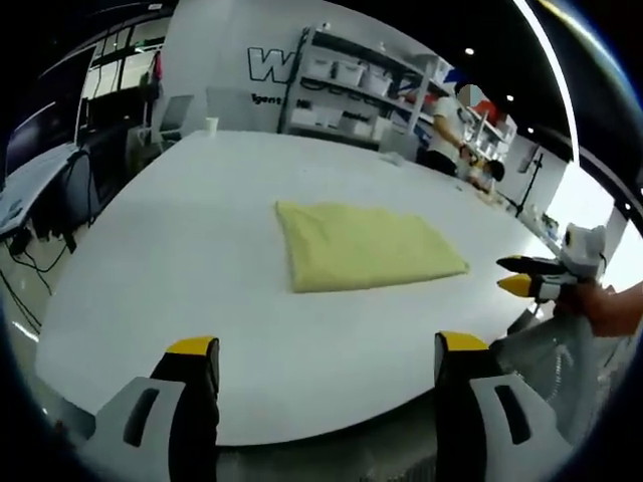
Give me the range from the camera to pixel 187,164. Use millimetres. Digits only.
480
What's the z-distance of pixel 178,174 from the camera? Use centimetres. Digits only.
42.0
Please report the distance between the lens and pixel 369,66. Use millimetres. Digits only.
2165
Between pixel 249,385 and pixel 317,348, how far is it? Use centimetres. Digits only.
7.7
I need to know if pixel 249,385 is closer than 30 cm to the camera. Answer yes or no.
yes
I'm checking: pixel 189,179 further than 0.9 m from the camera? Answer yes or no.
no
